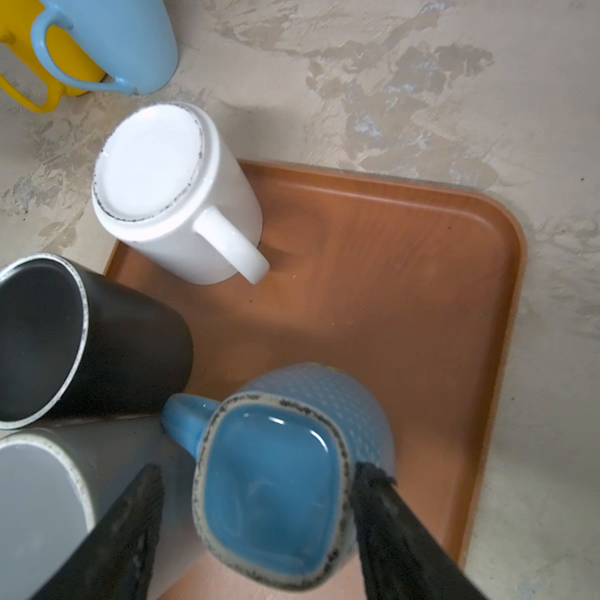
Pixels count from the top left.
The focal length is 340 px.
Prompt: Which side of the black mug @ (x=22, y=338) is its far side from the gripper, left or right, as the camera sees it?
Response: left

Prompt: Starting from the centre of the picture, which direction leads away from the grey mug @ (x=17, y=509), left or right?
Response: right

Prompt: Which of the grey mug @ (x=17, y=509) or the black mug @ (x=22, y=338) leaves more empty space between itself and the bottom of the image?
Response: the black mug

